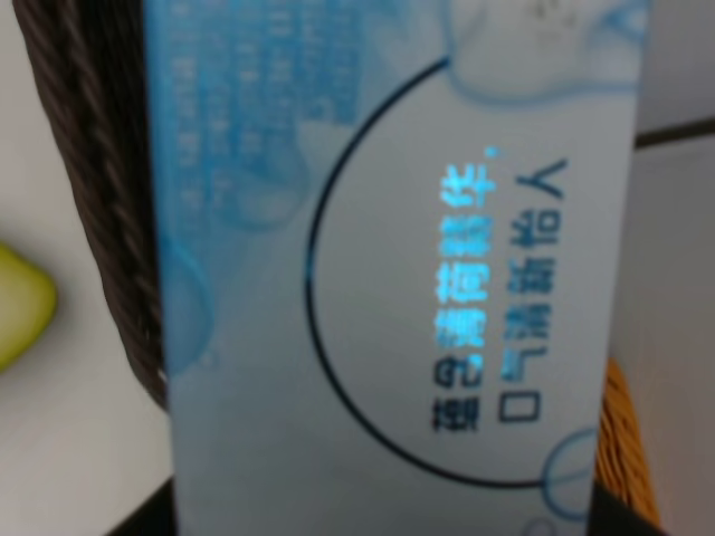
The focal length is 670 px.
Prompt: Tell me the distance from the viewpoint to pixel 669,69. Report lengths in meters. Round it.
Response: 0.27 m.

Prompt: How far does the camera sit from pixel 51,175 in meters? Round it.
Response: 0.28 m.

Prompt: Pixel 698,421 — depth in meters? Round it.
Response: 0.31 m.

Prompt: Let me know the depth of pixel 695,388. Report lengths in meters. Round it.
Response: 0.31 m.

